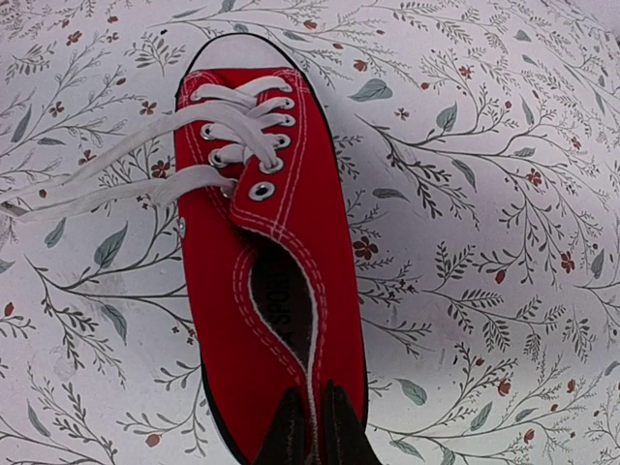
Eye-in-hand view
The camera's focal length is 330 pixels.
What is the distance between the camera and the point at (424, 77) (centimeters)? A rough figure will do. 23 centimeters or so.
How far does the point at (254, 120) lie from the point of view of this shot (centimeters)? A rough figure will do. I'd say 15 centimeters.
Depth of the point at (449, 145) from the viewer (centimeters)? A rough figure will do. 22 centimeters.
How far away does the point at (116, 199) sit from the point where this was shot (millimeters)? The depth is 182 millimeters.
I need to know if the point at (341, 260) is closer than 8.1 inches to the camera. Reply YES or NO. YES.
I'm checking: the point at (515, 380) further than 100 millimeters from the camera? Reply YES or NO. YES.
